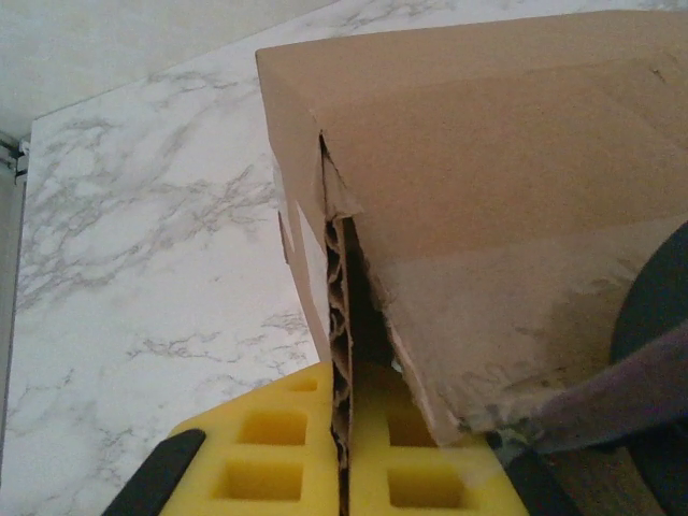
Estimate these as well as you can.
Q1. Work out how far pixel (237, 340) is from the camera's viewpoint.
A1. Along the camera's viewing axis, pixel (237, 340) is 37.1 centimeters out.

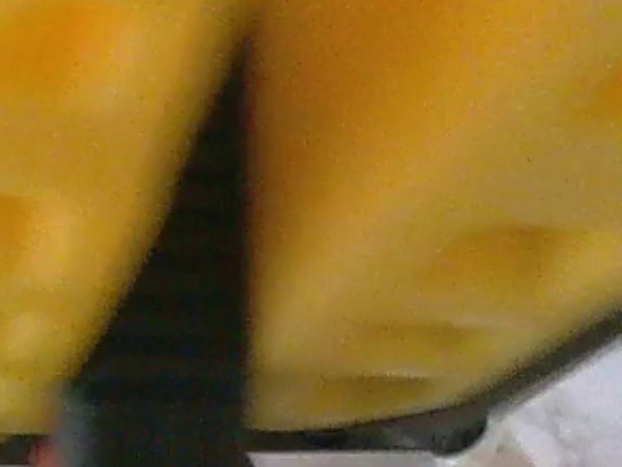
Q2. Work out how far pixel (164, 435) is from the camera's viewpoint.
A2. Along the camera's viewing axis, pixel (164, 435) is 6.2 centimeters out.

